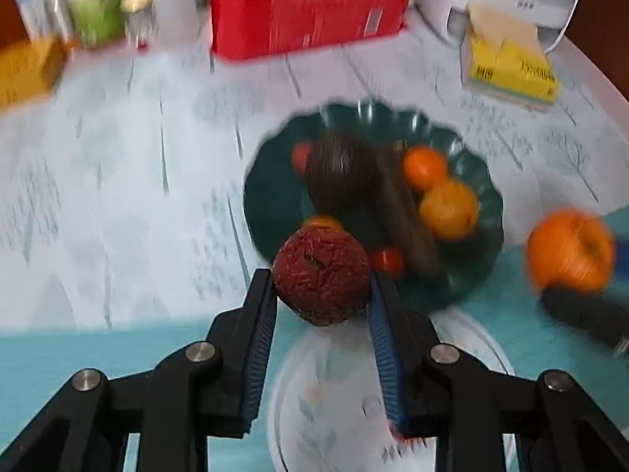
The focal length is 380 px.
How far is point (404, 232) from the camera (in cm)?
30.1
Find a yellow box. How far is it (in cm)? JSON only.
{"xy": [8, 75], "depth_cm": 38.9}
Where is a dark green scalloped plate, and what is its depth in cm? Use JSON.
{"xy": [473, 274], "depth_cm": 29.4}
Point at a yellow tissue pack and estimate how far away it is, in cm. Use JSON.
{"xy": [510, 63], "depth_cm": 43.0}
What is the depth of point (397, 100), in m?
0.45
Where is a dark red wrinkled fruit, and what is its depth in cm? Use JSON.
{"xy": [321, 274], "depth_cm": 10.9}
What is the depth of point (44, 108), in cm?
41.5
